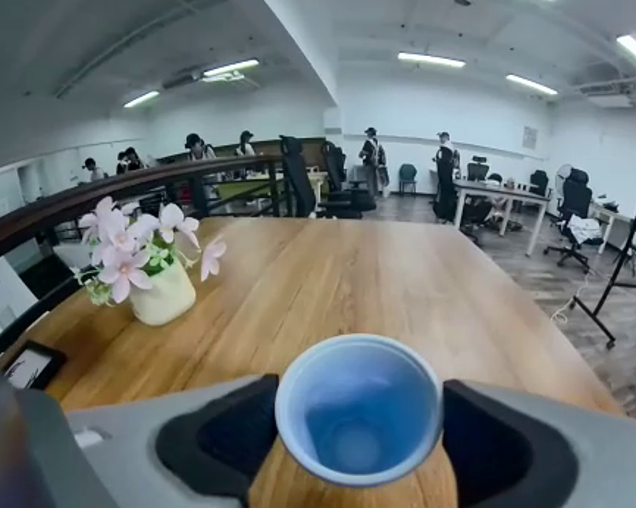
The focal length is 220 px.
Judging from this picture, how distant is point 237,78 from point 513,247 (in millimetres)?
6207

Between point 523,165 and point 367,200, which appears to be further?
point 523,165

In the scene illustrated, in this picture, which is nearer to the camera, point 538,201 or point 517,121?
point 538,201

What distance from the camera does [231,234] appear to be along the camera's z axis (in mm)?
709

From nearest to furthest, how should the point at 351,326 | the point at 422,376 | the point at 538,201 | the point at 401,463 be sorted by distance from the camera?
the point at 401,463 → the point at 422,376 → the point at 351,326 → the point at 538,201

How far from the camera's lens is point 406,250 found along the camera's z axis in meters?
0.531

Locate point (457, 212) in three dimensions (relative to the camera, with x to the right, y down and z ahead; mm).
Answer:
(1502, -484, 2112)

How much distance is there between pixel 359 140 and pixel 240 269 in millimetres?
5402

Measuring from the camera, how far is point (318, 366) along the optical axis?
3.82 inches

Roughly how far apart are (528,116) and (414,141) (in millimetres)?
3156

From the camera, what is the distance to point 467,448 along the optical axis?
1.94 inches

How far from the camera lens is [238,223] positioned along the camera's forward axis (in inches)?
31.80

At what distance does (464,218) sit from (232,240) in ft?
9.487

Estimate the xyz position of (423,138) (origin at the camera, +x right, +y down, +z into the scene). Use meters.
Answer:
(2.465, -2.861, 4.701)

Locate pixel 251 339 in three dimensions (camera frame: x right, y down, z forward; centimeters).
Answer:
(-9.1, 11.4, 28.6)

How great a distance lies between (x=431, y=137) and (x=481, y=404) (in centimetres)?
600.0

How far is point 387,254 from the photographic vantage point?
1.674ft

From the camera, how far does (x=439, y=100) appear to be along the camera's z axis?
13.803ft

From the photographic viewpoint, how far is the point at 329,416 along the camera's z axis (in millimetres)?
96

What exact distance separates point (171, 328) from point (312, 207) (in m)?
1.801

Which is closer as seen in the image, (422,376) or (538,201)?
(422,376)

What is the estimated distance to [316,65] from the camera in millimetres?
2636

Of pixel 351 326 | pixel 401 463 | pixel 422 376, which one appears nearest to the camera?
pixel 401 463
